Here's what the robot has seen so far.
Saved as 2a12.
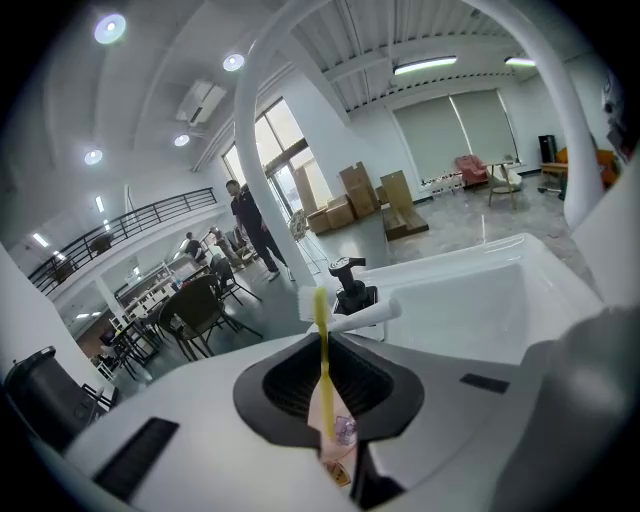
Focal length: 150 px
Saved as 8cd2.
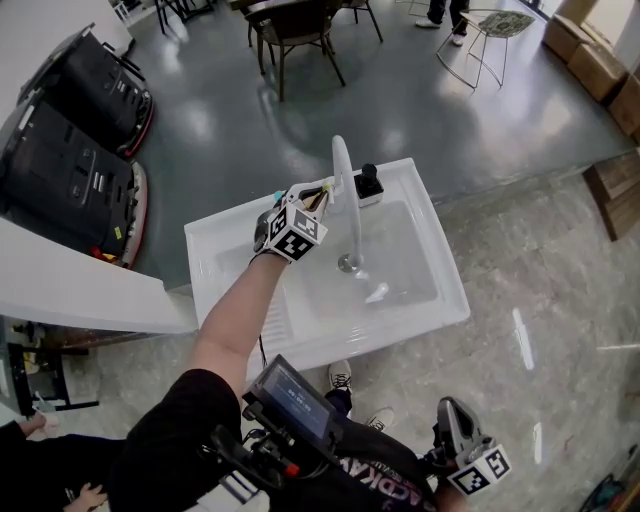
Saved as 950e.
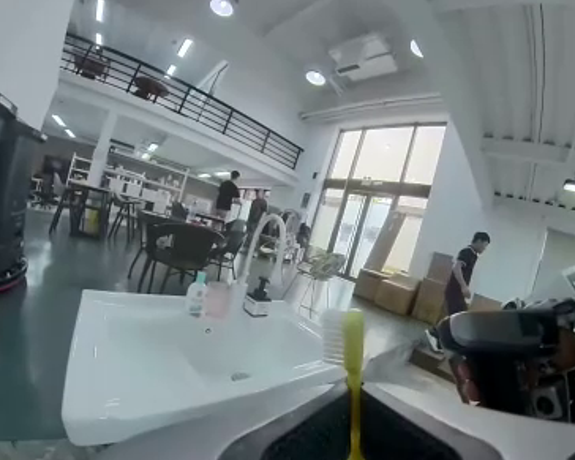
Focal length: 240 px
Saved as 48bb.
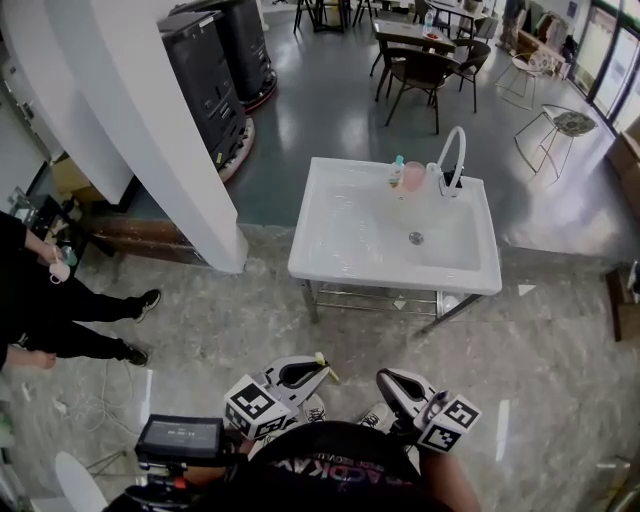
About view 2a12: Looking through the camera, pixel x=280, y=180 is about 14 ft away.
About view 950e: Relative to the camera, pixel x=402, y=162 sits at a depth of 16 ft.
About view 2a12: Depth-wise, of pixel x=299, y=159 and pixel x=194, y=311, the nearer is pixel x=194, y=311.
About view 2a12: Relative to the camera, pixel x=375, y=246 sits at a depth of 7 ft.
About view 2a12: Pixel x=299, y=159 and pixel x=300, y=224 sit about 11 ft from each other.
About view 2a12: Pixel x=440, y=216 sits 8 ft from the camera.
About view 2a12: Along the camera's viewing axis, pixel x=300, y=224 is 5 ft out.
